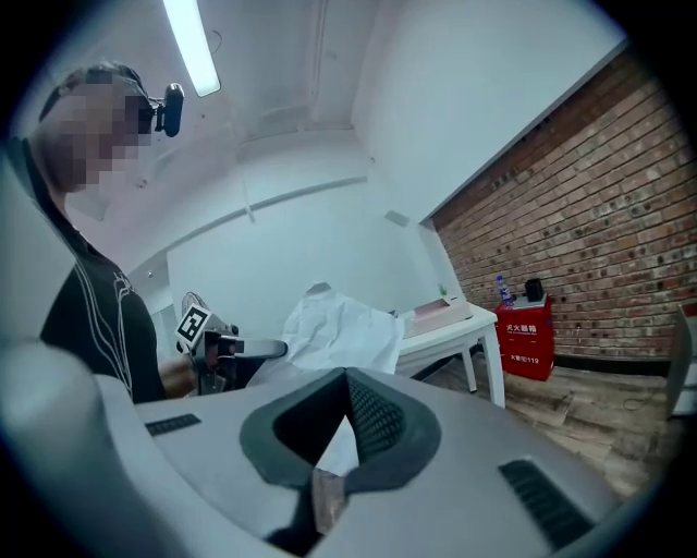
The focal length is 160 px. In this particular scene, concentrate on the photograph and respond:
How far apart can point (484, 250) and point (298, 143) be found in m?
2.11

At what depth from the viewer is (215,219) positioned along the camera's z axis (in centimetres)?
122.7

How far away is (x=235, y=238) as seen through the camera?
1284 millimetres

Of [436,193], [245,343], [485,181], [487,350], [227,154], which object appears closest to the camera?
[245,343]

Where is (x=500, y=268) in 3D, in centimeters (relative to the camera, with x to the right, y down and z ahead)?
(109.1, -8.6, 94.0)

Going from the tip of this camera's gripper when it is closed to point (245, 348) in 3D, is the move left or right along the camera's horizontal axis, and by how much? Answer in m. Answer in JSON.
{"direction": "left", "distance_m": 0.145}

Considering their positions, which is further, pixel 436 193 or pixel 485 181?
pixel 436 193

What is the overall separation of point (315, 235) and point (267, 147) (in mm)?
1241

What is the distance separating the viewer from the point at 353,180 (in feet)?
5.08

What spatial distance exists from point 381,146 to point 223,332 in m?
1.95

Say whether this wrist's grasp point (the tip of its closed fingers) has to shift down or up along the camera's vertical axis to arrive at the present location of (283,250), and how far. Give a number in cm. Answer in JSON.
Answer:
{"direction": "up", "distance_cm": 31.4}

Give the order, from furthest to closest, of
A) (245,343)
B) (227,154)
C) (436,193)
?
(227,154) → (436,193) → (245,343)

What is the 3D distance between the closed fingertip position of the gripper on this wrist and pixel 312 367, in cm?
16.4

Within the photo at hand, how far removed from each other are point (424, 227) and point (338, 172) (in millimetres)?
1024

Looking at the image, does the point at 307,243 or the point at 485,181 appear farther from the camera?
the point at 307,243

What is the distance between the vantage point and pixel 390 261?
149.1 centimetres

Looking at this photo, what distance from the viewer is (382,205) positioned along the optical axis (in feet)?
5.08

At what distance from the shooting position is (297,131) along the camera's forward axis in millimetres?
1516

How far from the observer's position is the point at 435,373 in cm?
137.0

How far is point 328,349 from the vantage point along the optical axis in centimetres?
24.9

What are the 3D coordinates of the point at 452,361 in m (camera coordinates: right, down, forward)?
(1.039, 0.812, 1.402)

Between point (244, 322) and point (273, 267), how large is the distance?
513 millimetres

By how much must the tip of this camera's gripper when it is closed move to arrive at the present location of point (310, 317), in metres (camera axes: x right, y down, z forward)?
(-0.056, 0.009, 0.159)

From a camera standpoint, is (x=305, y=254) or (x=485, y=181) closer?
(x=485, y=181)

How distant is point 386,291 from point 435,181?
989 millimetres

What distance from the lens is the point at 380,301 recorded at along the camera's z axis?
1410mm

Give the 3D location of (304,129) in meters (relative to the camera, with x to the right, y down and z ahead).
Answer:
(-0.541, -1.833, 1.539)
